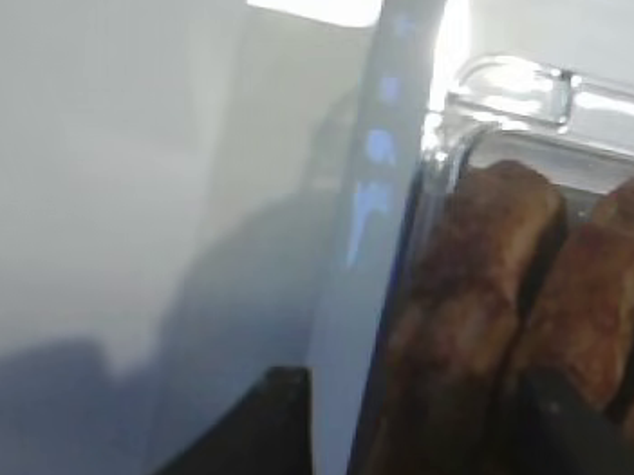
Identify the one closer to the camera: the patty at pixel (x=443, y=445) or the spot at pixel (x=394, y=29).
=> patty at pixel (x=443, y=445)
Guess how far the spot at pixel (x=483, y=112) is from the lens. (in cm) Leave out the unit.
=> 18.4
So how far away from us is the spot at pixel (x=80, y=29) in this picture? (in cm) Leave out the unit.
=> 17.9
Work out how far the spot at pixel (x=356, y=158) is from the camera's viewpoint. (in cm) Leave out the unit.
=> 18.9
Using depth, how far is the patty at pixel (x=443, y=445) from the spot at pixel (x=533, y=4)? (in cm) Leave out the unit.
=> 11.1
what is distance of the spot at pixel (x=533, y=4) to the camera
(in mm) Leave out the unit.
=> 193
